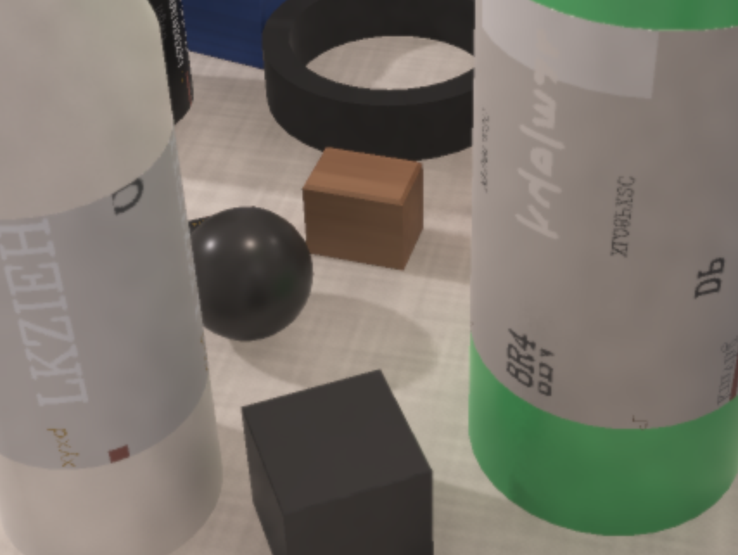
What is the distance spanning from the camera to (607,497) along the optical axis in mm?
350

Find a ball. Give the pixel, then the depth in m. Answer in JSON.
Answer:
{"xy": [249, 272], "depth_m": 0.393}

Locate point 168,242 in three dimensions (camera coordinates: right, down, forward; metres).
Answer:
(-0.045, -0.008, 0.309)

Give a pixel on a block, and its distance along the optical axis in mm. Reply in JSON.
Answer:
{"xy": [363, 208], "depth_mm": 429}

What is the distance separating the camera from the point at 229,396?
15.83 inches

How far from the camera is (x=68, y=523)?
34.3 cm

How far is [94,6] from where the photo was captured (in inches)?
10.57

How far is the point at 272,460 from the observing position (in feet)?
1.095

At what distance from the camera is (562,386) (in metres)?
0.330

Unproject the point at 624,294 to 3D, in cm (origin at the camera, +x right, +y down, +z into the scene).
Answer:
(5.7, 0.4, 30.6)

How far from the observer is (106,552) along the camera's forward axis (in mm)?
350

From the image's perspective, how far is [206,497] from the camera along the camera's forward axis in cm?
36.4
